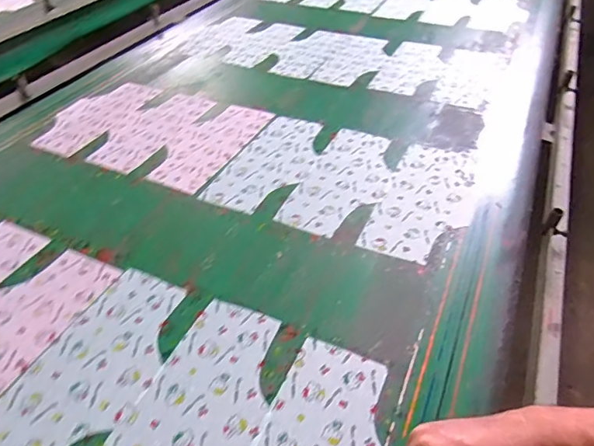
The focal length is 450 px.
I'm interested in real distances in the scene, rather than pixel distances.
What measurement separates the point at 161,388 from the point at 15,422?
177 millimetres

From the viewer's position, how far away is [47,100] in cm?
132.0

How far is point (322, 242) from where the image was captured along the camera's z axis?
2.586 feet

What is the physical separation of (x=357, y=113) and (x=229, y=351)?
28.37 inches

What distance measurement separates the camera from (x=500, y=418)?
36.8 cm

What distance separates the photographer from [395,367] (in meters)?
0.606

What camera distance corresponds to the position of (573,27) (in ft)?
4.864

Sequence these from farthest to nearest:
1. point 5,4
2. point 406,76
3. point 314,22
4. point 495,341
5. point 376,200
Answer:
point 5,4 → point 314,22 → point 406,76 → point 376,200 → point 495,341

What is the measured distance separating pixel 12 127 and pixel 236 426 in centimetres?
106.3

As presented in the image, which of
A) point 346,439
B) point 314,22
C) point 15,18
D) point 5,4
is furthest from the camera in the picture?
point 5,4

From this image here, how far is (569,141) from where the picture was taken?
0.973 meters

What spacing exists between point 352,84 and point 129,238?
0.734m

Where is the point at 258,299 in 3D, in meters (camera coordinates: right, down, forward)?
(-0.059, 0.118, 0.712)

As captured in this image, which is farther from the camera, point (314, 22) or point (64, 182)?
point (314, 22)

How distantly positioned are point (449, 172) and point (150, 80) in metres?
0.929

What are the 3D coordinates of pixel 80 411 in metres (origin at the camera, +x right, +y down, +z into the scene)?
(-0.274, 0.239, 0.601)

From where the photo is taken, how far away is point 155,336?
2.198 ft

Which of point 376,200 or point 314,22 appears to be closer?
point 376,200

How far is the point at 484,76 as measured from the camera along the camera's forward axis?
120.8cm

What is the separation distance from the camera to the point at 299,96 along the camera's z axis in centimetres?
122.4

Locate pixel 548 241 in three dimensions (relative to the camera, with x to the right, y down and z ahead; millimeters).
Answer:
(434, 31, 754)

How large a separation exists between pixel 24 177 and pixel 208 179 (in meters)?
0.395

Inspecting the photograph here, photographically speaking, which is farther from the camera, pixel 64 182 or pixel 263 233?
pixel 64 182
